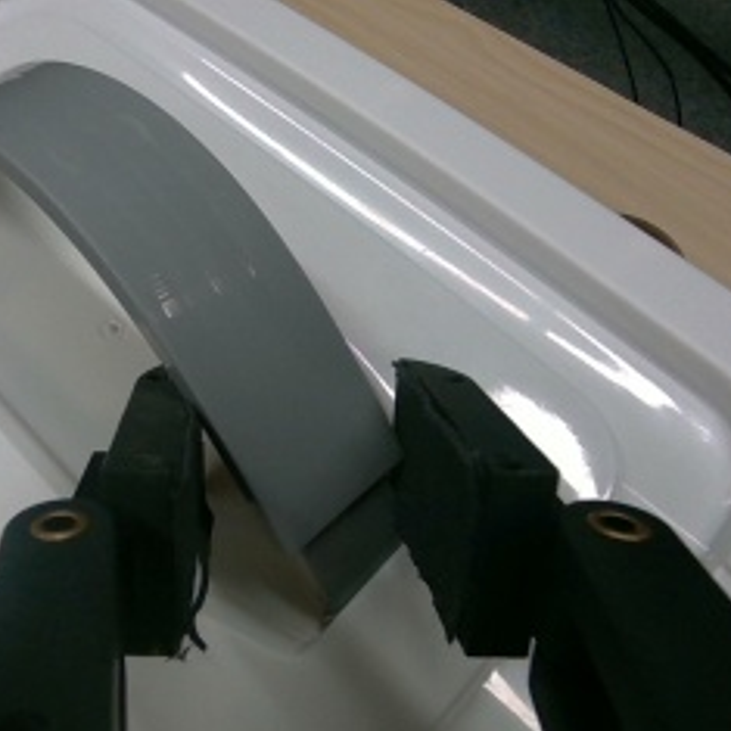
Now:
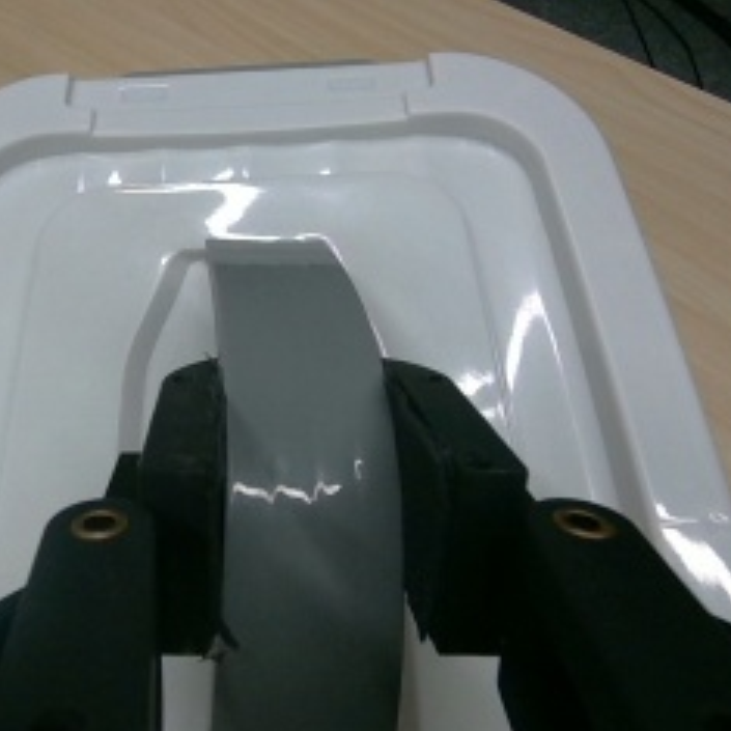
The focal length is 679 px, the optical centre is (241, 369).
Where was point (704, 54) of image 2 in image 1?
[687, 83]
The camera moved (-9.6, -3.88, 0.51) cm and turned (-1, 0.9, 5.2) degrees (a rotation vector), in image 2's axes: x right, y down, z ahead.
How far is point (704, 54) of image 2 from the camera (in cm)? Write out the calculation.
Match in image 1: (687, 83)
Lens distortion: small
With the camera's turn undone = (687, 83) rotated by (1, -0.9, -5.2) degrees = (647, 33)
Parallax in x = 647 - 704 = -57 px
Pixels from centre = 647 - 241 = 406 px
Depth = (focal length * move right - pixels from centre * move ahead) / parallax = (679 * (-9.6) - 406 * 0.51) / (-57) = (-6518.4 - 207.06) / (-57) = -6725.46 / (-57) = 118.0 cm
